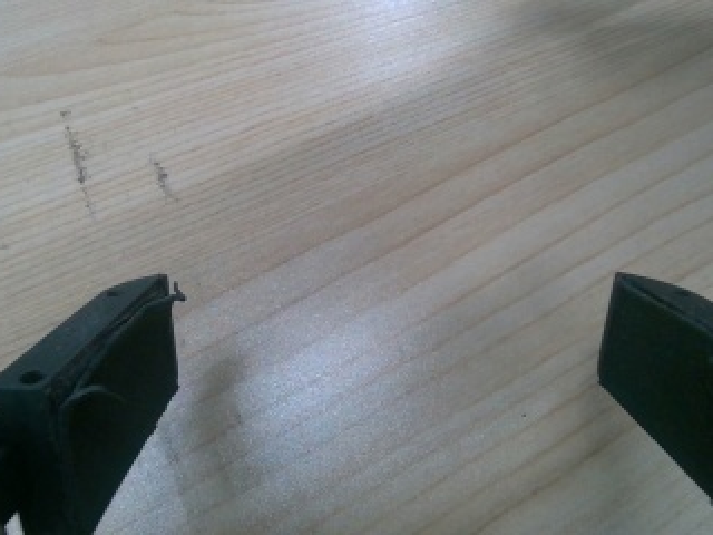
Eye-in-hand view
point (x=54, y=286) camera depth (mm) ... 124
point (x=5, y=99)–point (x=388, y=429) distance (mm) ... 154
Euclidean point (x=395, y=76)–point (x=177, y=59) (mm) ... 72
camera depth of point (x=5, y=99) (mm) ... 148
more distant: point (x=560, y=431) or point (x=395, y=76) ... point (x=395, y=76)
